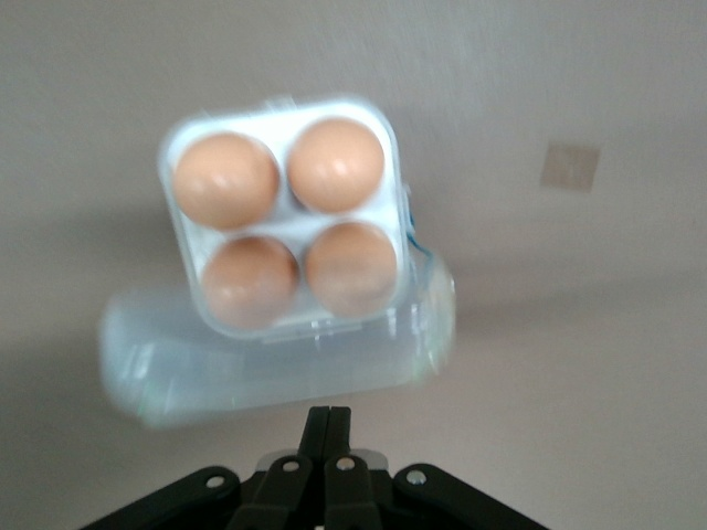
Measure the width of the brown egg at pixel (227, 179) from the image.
4.5 cm
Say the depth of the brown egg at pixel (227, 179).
17.5 cm
